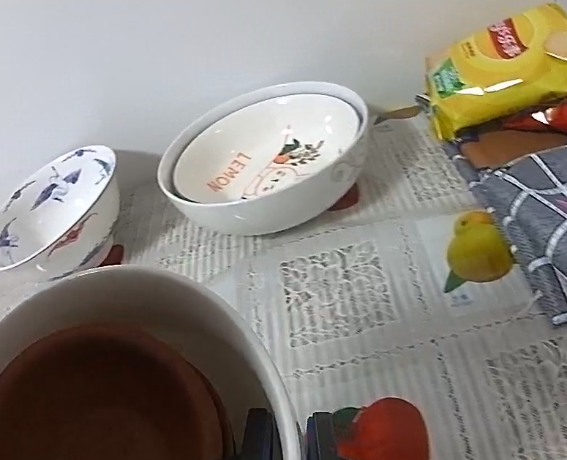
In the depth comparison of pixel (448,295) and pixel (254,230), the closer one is pixel (448,295).
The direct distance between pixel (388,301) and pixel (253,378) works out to twenty-two centimetres.
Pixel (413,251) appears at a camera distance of thirty-four centimetres.
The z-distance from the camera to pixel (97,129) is forty-nine centimetres.
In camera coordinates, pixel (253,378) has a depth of eleven centimetres.
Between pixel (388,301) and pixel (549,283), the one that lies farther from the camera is pixel (388,301).
